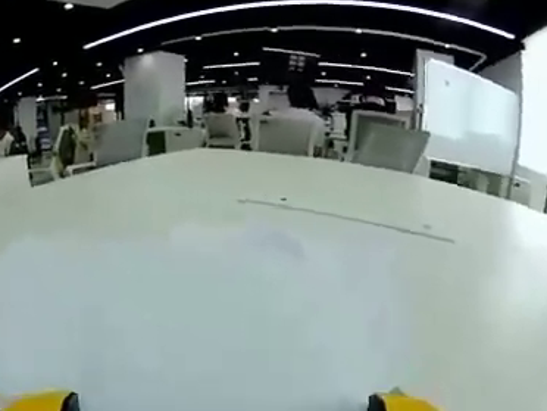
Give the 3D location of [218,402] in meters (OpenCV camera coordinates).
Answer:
(-0.021, 0.081, 0.108)

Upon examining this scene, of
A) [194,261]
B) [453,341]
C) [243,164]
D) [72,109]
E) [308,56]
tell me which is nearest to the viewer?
[453,341]

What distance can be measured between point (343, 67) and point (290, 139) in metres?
4.128

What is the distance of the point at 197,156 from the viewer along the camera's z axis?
0.854 meters

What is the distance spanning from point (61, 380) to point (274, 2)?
4.543m

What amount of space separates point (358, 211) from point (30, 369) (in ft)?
1.312

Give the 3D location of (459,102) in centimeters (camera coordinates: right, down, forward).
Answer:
(115.1, -67.1, 158.0)

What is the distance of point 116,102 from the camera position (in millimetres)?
4949

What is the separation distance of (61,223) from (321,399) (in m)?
0.342

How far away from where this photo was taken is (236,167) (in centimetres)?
70.8

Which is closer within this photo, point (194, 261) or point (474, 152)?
point (194, 261)

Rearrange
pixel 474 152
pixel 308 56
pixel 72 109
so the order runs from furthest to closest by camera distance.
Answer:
pixel 72 109 > pixel 308 56 > pixel 474 152

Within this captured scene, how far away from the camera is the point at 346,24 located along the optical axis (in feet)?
15.034

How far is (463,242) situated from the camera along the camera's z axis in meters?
0.342

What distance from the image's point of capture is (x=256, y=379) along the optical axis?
0.124 metres

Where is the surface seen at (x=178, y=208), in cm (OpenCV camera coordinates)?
(-11.8, 0.2, 37.5)

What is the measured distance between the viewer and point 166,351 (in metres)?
0.135

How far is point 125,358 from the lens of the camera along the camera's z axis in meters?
0.124

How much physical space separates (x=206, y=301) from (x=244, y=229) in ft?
0.452

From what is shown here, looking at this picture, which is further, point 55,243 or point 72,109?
point 72,109

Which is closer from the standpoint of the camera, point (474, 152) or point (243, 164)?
point (243, 164)

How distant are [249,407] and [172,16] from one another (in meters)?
5.037

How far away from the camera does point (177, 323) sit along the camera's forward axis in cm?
15.8
